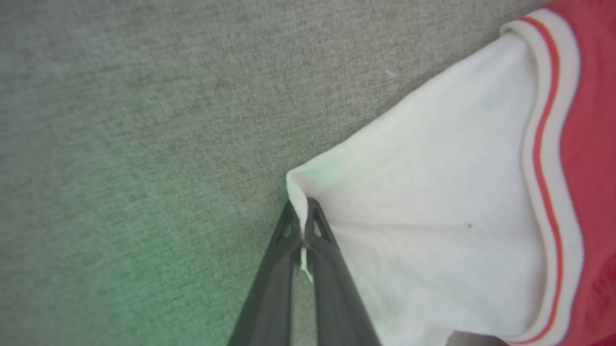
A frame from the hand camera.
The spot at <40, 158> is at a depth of 0.066 meters.
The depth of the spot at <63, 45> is 0.062 meters.
